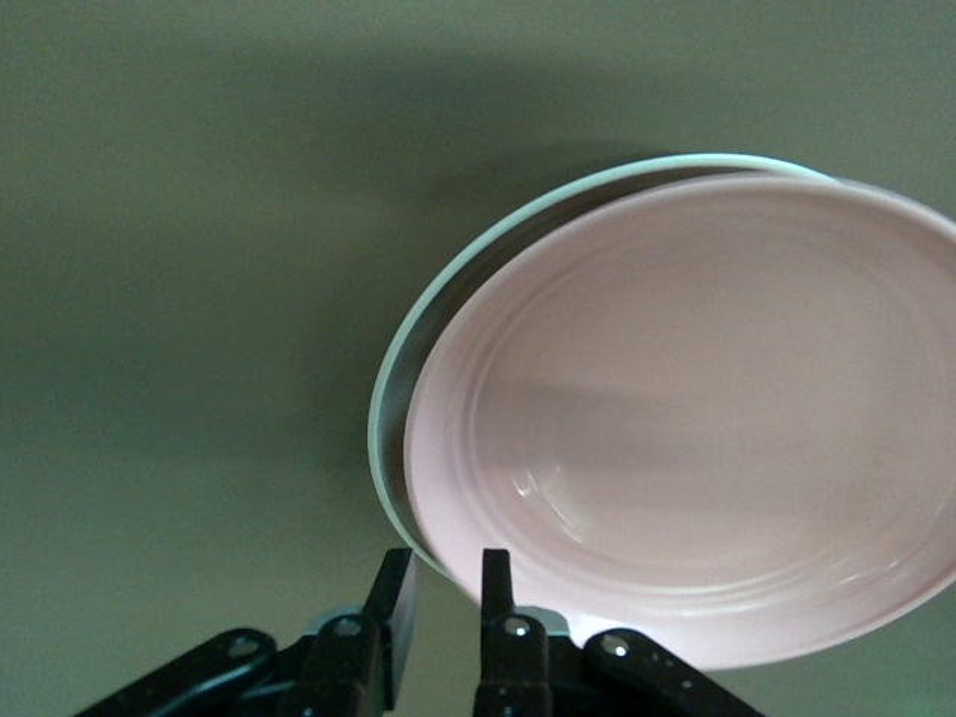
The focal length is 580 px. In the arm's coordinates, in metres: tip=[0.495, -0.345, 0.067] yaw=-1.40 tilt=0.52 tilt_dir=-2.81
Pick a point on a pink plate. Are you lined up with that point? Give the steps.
Pink plate: at (704, 418)
Going straight down, the gripper lands at: (437, 434)
Error right in the picture ≈ 0.106 m
Error up in the picture ≈ -0.005 m (measured parallel to the ground, though from here the point appears above the landing spot)
Picture right, in the arm's axes = (cos(yaw), sin(yaw)) = (cos(-1.40), sin(-1.40)) = (0.170, -0.985)
Picture up, in the arm's axes = (-sin(yaw), cos(yaw)) = (0.985, 0.170)
Move = error right × picture right + error up × picture up = 0.106 × (0.170, -0.985) + (-0.005) × (0.985, 0.170) = (0.013, -0.105) m
Goal = tip + move = (0.495, -0.345) + (0.013, -0.105) = (0.508, -0.450) m
Length of the move = √(0.013² + (-0.105)²) = 0.106 m
Lined up (within 0.02 m)? 0.106 ≥ 0.02, so no
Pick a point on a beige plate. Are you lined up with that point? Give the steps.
Beige plate: at (672, 404)
Going straight down, the gripper lands at: (437, 434)
Error right in the picture ≈ 0.092 m
Error up in the picture ≈ 0.003 m
Picture right, in the arm's axes = (cos(yaw), sin(yaw)) = (cos(-1.40), sin(-1.40)) = (0.170, -0.985)
Picture up, in the arm's axes = (-sin(yaw), cos(yaw)) = (0.985, 0.170)
Move = error right × picture right + error up × picture up = 0.092 × (0.170, -0.985) + 0.003 × (0.985, 0.170) = (0.019, -0.090) m
Goal = tip + move = (0.495, -0.345) + (0.019, -0.090) = (0.514, -0.435) m
Length of the move = √(0.019² + (-0.090)²) = 0.092 m
Lined up (within 0.02 m)? 0.092 ≥ 0.02, so no
